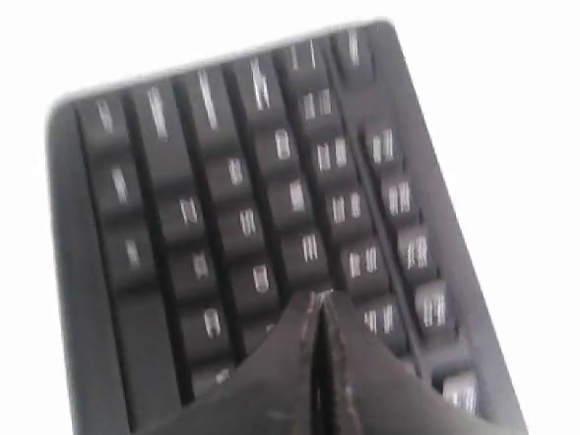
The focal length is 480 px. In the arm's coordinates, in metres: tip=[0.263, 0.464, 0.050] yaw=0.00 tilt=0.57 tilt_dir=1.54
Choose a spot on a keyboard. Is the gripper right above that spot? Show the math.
Keyboard: pixel (250, 179)
Where the gripper would land: (313, 344)
Error right in the picture ≈ -0.023 m
Error up in the picture ≈ 0.057 m
Picture right, in the arm's axes = (cos(yaw), sin(yaw)) = (cos(0.00), sin(0.00)) = (1.000, 0.000)
Picture up, in the arm's axes = (-sin(yaw), cos(yaw)) = (0.000, 1.000)
Move = error right × picture right + error up × picture up = -0.023 × (1.000, 0.000) + 0.057 × (0.000, 1.000) = (-0.023, 0.057) m
New position = tip + move = (0.263, 0.464) + (-0.023, 0.057) = (0.240, 0.521) m
Distance to move = √((-0.023)² + 0.057²) = 0.061 m
Lined up (within 0.02 m)? 0.061 ≥ 0.02, so no
